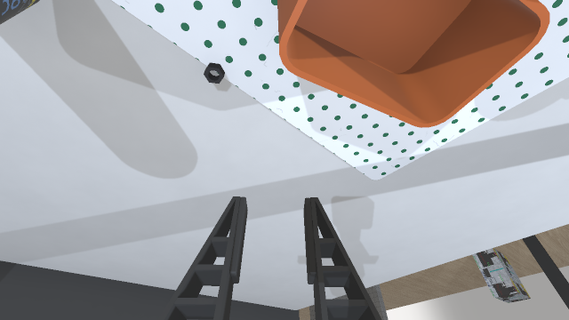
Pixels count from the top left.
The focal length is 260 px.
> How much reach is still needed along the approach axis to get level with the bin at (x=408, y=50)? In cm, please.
I'd say 12.0 centimetres.
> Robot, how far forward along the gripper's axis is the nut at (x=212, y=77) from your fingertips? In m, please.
Estimated 0.116 metres.
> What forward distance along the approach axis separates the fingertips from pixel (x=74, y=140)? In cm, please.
Around 12.0 centimetres forward.
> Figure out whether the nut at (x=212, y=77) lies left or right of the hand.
Should be left.
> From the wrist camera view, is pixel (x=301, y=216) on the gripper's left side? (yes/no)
no
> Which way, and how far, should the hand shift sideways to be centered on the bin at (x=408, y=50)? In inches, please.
Probably 3.6 inches to the right.
